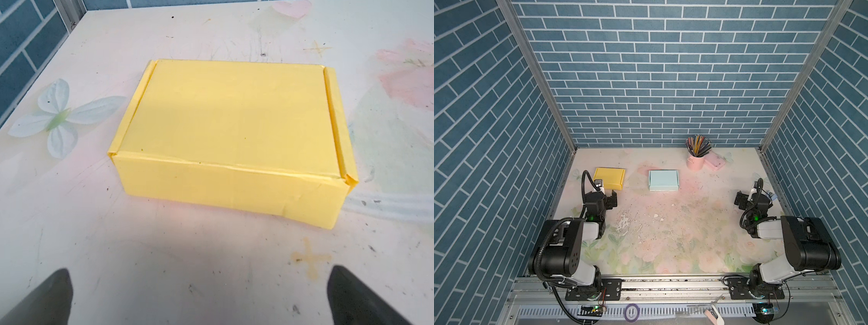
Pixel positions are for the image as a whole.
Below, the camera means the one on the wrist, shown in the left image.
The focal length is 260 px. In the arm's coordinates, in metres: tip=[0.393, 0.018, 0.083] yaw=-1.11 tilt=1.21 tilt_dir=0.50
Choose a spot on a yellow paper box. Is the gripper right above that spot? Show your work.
Yellow paper box: at (234, 133)
Spot straight below the gripper: (207, 319)
Error right in the image ≈ 0.023 m
Error up in the image ≈ 0.090 m
Image right, in the arm's axes = (cos(yaw), sin(yaw)) = (cos(-1.11), sin(-1.11)) = (0.445, -0.896)
Image up, in the arm's axes = (-sin(yaw), cos(yaw)) = (0.896, 0.445)
Move = error right * image right + error up * image up = 0.023 * (0.445, -0.896) + 0.090 * (0.896, 0.445) = (0.091, 0.019) m
New position = tip + move = (0.393, 0.018) + (0.091, 0.019) = (0.484, 0.037) m
Length of the move = sqrt(0.091^2 + 0.019^2) = 0.093 m
Lined up (within 0.02 m)? 0.093 >= 0.02, so no
